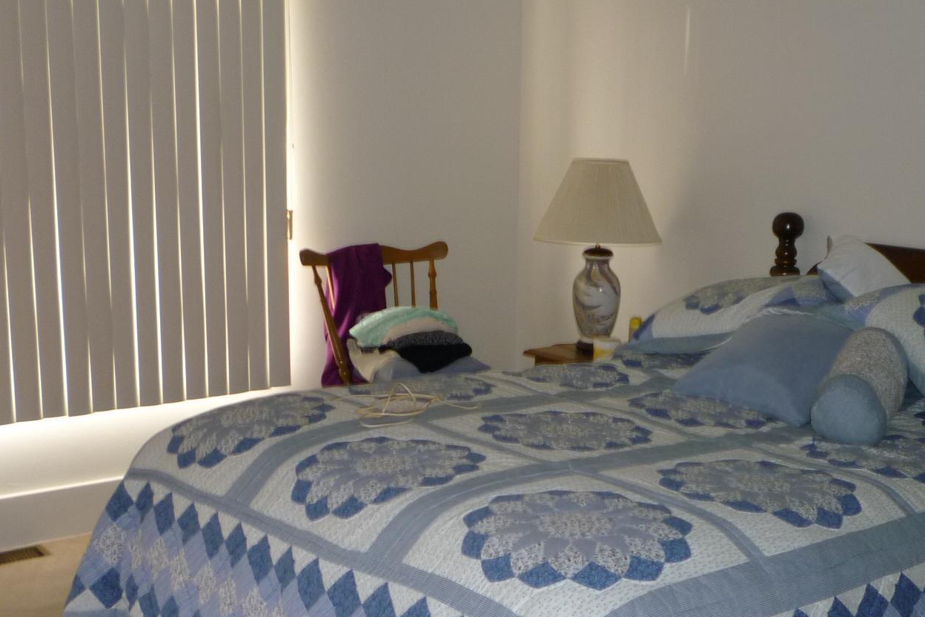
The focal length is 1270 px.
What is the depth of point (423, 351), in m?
3.82
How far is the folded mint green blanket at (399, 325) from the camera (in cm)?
412.8
